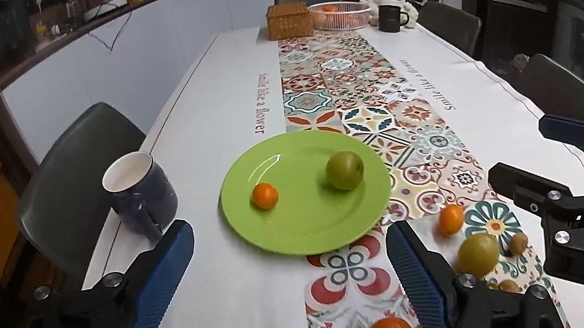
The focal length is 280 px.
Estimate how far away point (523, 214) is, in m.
0.273
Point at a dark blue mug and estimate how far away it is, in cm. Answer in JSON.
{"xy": [142, 193], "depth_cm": 29.9}
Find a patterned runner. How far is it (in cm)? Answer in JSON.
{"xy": [339, 85], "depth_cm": 60.5}
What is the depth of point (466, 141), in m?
0.406
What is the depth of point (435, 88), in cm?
55.5
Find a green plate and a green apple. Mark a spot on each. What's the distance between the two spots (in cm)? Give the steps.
Green plate: pixel (314, 218), depth ≈ 32.7 cm
Green apple: pixel (344, 169), depth ≈ 33.1 cm
Offset in the image plane ≈ 6.9 cm
Depth offset = 33.1 - 32.7 = 0.4 cm
Distance = √(offset in the image plane² + depth offset²) = √(6.9² + 0.4²) = 6.9 cm
